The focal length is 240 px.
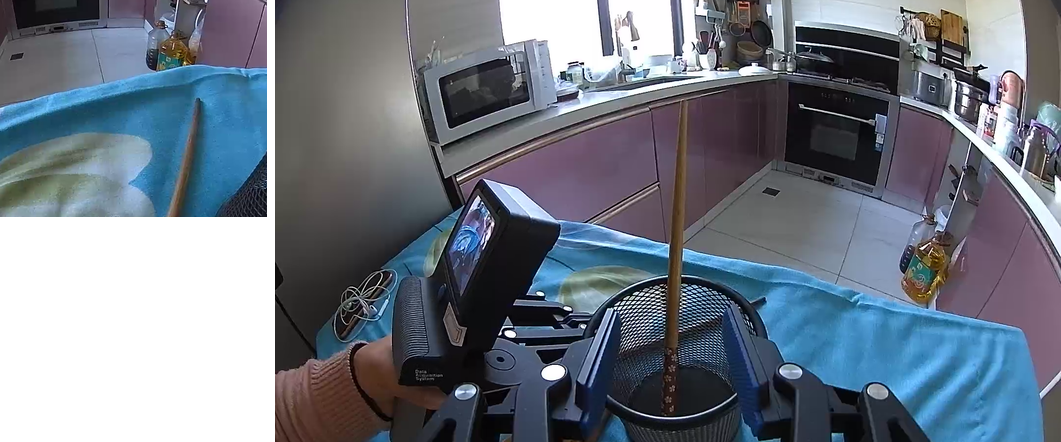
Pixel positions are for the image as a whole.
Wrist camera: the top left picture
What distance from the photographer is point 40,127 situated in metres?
0.157

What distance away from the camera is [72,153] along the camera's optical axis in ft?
0.494

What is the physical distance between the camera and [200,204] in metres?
0.132

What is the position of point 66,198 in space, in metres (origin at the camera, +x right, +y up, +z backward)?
(-0.038, -0.050, -0.127)

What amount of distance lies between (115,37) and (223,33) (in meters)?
1.195

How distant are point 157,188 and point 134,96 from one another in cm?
8.0

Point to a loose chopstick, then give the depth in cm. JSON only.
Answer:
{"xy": [178, 184], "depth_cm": 14.0}

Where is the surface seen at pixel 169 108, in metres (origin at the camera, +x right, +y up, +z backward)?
(0.028, 0.001, -0.191)

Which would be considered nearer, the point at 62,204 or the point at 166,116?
the point at 62,204

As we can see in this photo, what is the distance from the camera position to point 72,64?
1678 millimetres

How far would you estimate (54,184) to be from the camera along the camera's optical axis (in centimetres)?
13.3

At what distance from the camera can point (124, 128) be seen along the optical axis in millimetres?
171

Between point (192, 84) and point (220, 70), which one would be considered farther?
point (220, 70)

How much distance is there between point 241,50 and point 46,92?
43.39 inches

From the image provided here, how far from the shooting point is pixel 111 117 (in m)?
0.176

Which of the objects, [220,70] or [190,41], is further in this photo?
[190,41]

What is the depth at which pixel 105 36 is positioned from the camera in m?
2.082
